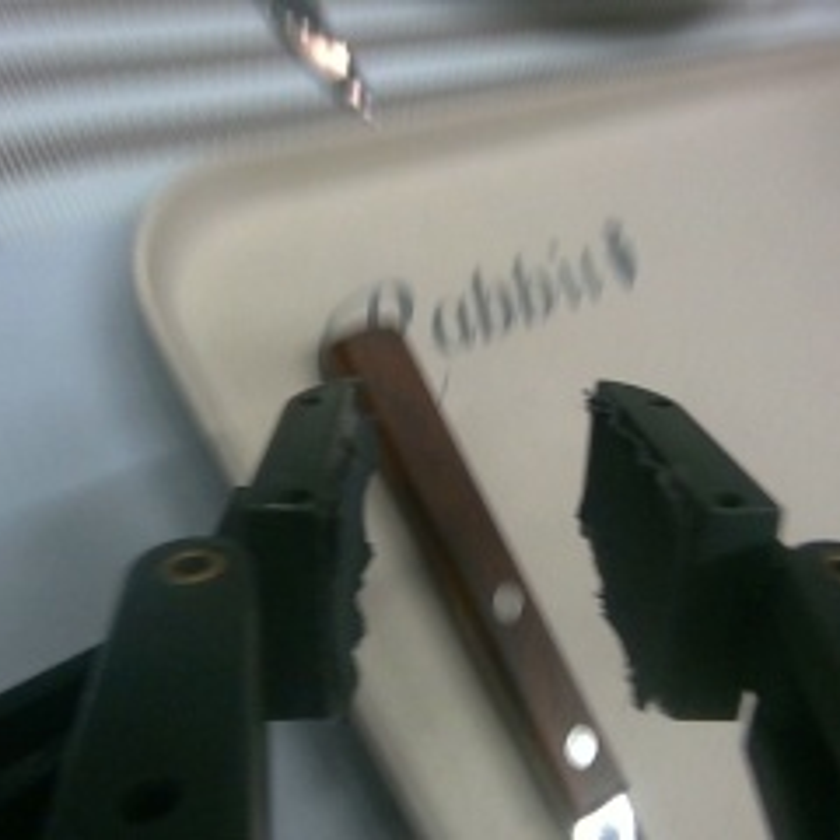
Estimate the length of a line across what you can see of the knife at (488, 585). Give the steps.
True size ≈ 1.4 cm
Opposite edges: (450, 606), (519, 570)
Apparent size = √((519 - 450)² + (606 - 570)²) = 78 px
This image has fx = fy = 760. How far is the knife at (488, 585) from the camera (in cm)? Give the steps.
Distance from the camera = focal length · true size / apparent size = 760 · 1.4 / 78 = 13.6 cm
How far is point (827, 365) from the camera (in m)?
0.21
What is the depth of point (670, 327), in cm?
19.7
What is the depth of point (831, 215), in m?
0.25
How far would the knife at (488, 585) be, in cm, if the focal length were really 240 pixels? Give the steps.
Distance from the camera = focal length · true size / apparent size = 240 · 1.4 / 78 = 4.3 cm
